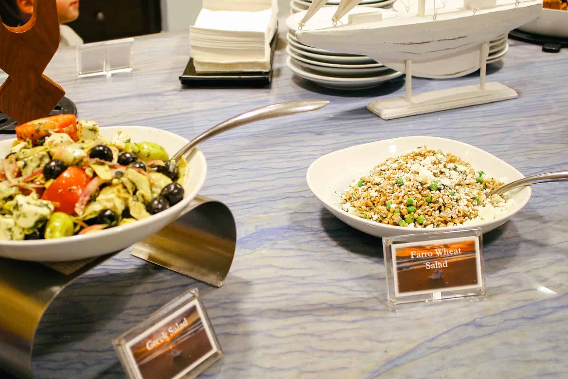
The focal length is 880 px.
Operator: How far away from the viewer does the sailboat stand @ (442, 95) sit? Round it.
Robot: 1.36 m
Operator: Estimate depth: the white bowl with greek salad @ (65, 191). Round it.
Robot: 0.81 m
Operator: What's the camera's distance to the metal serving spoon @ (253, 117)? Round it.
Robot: 0.92 m
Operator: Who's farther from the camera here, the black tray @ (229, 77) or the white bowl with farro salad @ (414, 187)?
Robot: the black tray
